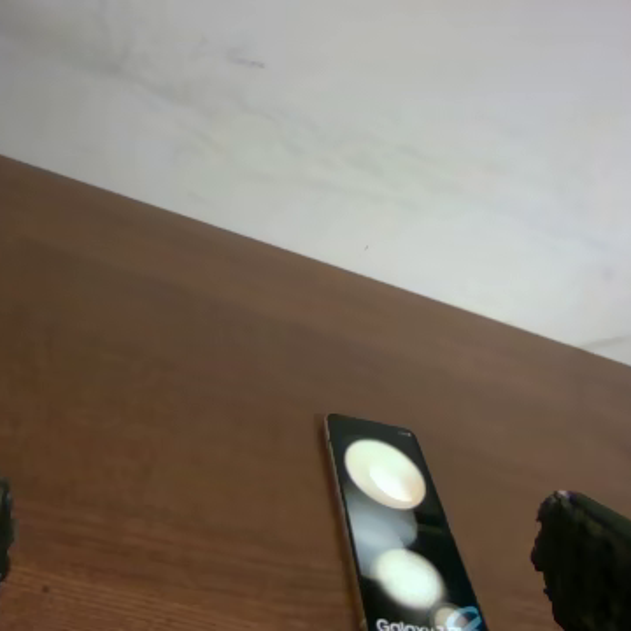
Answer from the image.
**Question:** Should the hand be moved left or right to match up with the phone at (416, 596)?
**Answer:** right

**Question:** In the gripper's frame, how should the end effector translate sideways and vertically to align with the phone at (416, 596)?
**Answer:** 6.9 centimeters to the right and 19.2 centimeters down

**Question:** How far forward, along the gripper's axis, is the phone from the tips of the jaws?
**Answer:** around 13.3 centimeters

